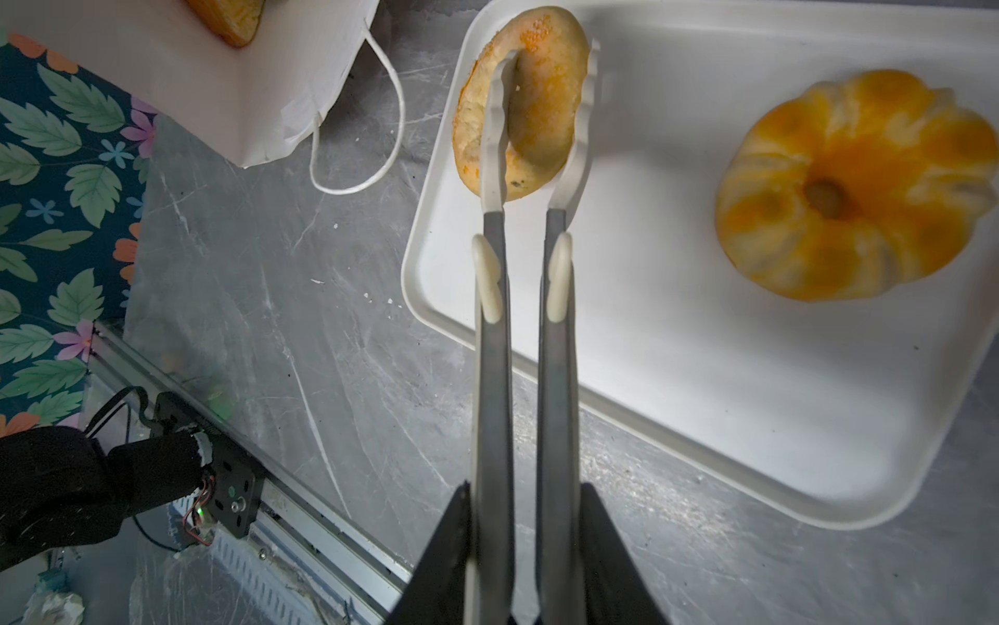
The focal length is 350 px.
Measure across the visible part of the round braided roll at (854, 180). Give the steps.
Real size ≈ 8.0 cm
Edge pixels: (819, 84), (894, 285)
Apparent size = √((894 − 819)² + (285 − 84)²) = 215 px
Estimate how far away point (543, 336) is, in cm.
8.2
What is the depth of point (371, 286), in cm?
29.9
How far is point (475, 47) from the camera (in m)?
0.252
